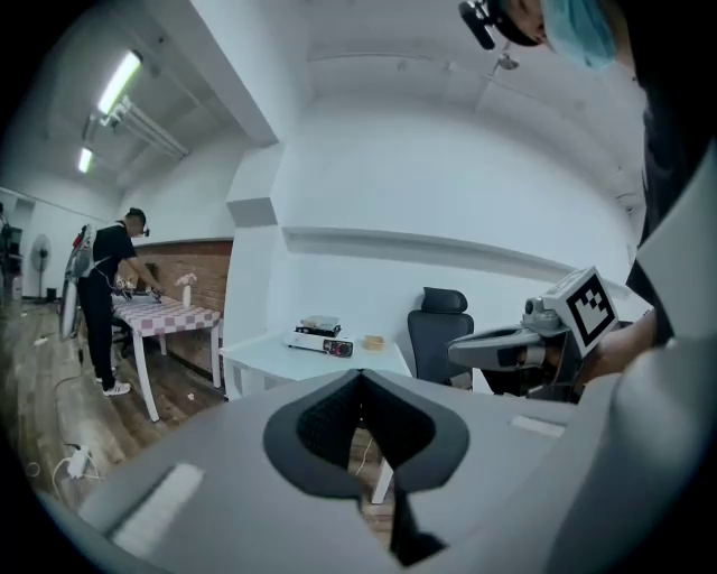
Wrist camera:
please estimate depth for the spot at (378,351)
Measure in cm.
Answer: 87.0 centimeters.
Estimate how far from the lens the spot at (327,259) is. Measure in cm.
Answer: 121.9 centimeters.
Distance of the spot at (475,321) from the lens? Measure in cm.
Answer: 108.1 centimeters.
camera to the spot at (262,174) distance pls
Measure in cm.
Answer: 95.7 centimeters.
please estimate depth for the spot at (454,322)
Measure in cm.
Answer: 99.9 centimeters.
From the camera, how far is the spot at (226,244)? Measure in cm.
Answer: 133.2 centimeters.
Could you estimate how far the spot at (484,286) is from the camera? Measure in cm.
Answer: 109.0 centimeters.
